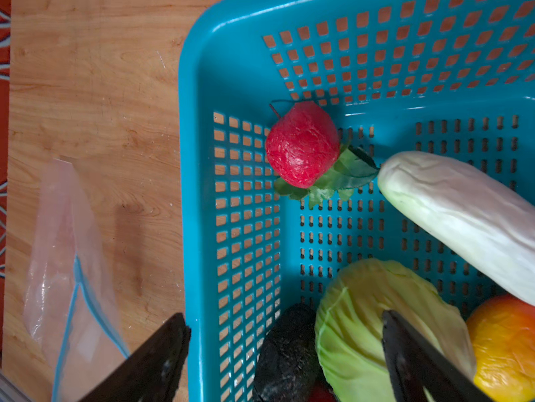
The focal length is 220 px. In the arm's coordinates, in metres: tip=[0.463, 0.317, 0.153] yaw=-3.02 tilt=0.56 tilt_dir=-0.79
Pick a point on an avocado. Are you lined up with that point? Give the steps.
Avocado: pixel (288, 351)
Spot straight below the gripper: (331, 245)
Offset right in the picture ≈ -0.026 m
Offset up in the picture ≈ -0.069 m
Picture right, in the arm's axes = (cos(yaw), sin(yaw)) = (cos(-3.02), sin(-3.02)) = (-0.993, -0.121)
Picture up, in the arm's axes = (-sin(yaw), cos(yaw)) = (0.121, -0.993)
Move = offset right × picture right + offset up × picture up = -0.026 × (-0.993, -0.121) + (-0.069) × (0.121, -0.993) = (0.017, 0.072) m
New position = tip + move = (0.463, 0.317) + (0.017, 0.072) = (0.480, 0.389) m
Distance to move = √(0.017² + 0.072²) = 0.074 m
Lined up (within 0.02 m)? 0.074 ≥ 0.02, so no
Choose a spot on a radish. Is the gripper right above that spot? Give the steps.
Radish: pixel (302, 144)
Spot straight below the gripper: (331, 245)
Offset right in the picture ≈ -0.011 m
Offset up in the picture ≈ 0.081 m
Picture right, in the arm's axes = (cos(yaw), sin(yaw)) = (cos(-3.02), sin(-3.02)) = (-0.993, -0.121)
Picture up, in the arm's axes = (-sin(yaw), cos(yaw)) = (0.121, -0.993)
Move = offset right × picture right + offset up × picture up = -0.011 × (-0.993, -0.121) + 0.081 × (0.121, -0.993) = (0.021, -0.079) m
New position = tip + move = (0.463, 0.317) + (0.021, -0.079) = (0.484, 0.238) m
Distance to move = √(0.021² + (-0.079)²) = 0.082 m
Lined up (within 0.02 m)? 0.082 ≥ 0.02, so no
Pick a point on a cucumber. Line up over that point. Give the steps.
Cucumber: pixel (486, 233)
Spot straight below the gripper: (331, 245)
Offset right in the picture ≈ 0.099 m
Offset up in the picture ≈ 0.027 m
Picture right, in the arm's axes = (cos(yaw), sin(yaw)) = (cos(-3.02), sin(-3.02)) = (-0.993, -0.121)
Picture up, in the arm's axes = (-sin(yaw), cos(yaw)) = (0.121, -0.993)
Move = offset right × picture right + offset up × picture up = 0.099 × (-0.993, -0.121) + 0.027 × (0.121, -0.993) = (-0.095, -0.039) m
New position = tip + move = (0.463, 0.317) + (-0.095, -0.039) = (0.368, 0.278) m
Distance to move = √((-0.095)² + (-0.039)²) = 0.103 m
Already lined up (within 0.02 m)? 0.103 ≥ 0.02, so no
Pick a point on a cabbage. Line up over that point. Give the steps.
Cabbage: pixel (361, 313)
Spot straight below the gripper: (331, 245)
Offset right in the picture ≈ 0.030 m
Offset up in the picture ≈ -0.021 m
Picture right, in the arm's axes = (cos(yaw), sin(yaw)) = (cos(-3.02), sin(-3.02)) = (-0.993, -0.121)
Picture up, in the arm's axes = (-sin(yaw), cos(yaw)) = (0.121, -0.993)
Move = offset right × picture right + offset up × picture up = 0.030 × (-0.993, -0.121) + (-0.021) × (0.121, -0.993) = (-0.032, 0.017) m
New position = tip + move = (0.463, 0.317) + (-0.032, 0.017) = (0.431, 0.334) m
Distance to move = √((-0.032)² + 0.017²) = 0.036 m
Already lined up (within 0.02 m)? 0.036 ≥ 0.02, so no
